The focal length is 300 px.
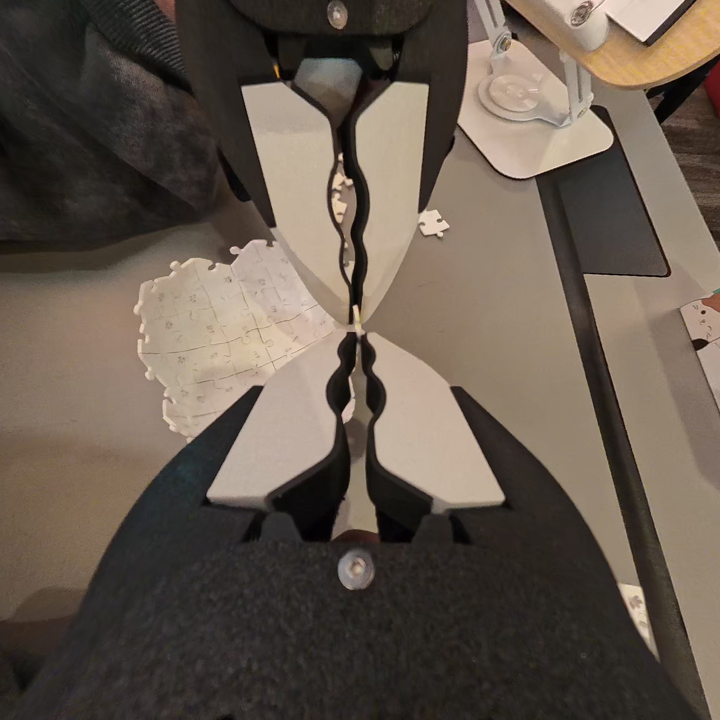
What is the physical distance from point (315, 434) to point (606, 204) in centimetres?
42.0

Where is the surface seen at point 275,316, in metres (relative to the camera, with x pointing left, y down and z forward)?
(0.064, -0.033, 0.228)

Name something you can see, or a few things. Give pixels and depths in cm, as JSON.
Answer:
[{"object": "black mat", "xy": [608, 233], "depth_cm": 31.4}, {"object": "grey sleeve", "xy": [78, 136], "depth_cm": 20.8}]

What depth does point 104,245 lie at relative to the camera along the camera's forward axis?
10.64 inches

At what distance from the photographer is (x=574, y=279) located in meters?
0.292

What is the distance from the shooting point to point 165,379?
0.589 ft

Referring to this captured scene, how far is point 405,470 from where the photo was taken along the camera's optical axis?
0.228ft

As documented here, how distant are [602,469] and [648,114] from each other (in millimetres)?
460

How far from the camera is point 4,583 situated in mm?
186

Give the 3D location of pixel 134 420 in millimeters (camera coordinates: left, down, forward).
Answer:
(167, 44, 223)

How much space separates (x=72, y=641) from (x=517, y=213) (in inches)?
15.43

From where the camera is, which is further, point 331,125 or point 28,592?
point 28,592

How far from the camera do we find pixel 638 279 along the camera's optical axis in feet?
0.974

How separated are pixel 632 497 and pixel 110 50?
0.437 m

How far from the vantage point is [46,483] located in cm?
20.6

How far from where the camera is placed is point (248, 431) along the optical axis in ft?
0.256

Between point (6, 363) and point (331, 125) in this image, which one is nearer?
point (331, 125)

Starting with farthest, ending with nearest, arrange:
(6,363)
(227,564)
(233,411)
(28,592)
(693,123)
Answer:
1. (693,123)
2. (6,363)
3. (28,592)
4. (233,411)
5. (227,564)
